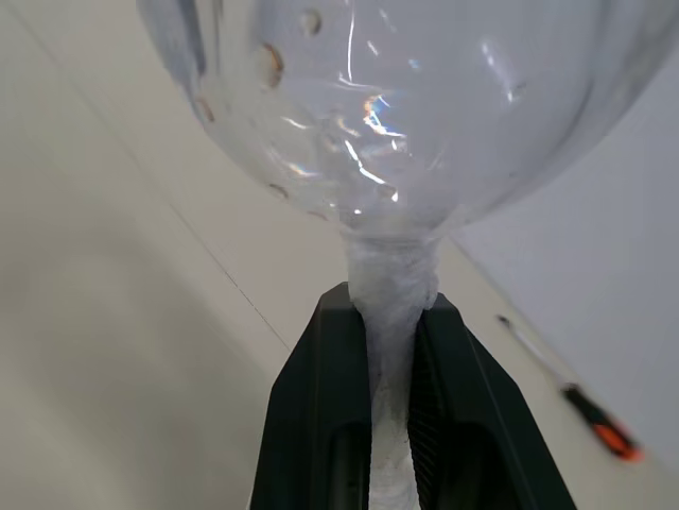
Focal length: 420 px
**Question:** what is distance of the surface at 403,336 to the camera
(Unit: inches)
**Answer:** Depth: 3 inches.

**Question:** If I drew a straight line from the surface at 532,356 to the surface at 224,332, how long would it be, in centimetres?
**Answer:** It's about 40 centimetres.

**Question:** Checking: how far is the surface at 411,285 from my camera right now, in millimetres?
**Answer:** 72 millimetres.

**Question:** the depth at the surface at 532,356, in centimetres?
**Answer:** 48 centimetres or so.

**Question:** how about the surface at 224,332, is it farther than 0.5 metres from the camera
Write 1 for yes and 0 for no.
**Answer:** 0

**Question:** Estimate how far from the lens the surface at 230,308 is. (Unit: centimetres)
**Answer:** That's 22 centimetres.

